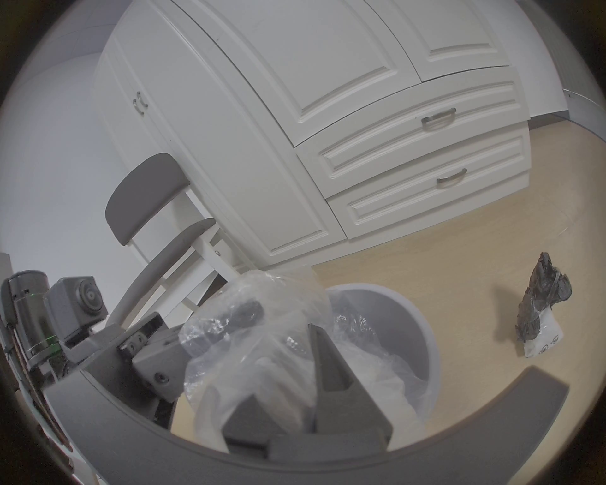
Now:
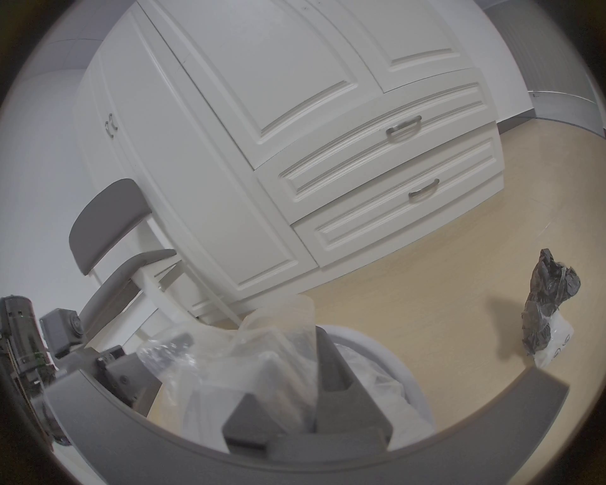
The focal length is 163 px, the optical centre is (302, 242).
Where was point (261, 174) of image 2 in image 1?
[301, 151]
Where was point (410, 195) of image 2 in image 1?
[438, 181]
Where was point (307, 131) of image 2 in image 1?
[347, 113]
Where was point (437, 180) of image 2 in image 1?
[465, 170]
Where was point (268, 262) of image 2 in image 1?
[301, 231]
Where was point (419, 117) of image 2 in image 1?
[454, 109]
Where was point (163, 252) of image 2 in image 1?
[209, 221]
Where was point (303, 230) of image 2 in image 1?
[337, 204]
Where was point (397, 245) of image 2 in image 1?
[420, 225]
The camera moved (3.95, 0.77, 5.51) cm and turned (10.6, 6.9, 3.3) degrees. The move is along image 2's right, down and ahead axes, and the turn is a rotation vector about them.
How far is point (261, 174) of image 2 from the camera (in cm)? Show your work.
Match in image 1: (301, 151)
Lens distortion: too large to triangulate
Depth by eye ~ 41.0 cm
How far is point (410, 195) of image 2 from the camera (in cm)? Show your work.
Match in image 1: (438, 181)
Lens distortion: too large to triangulate
Depth by eye ~ 40.3 cm
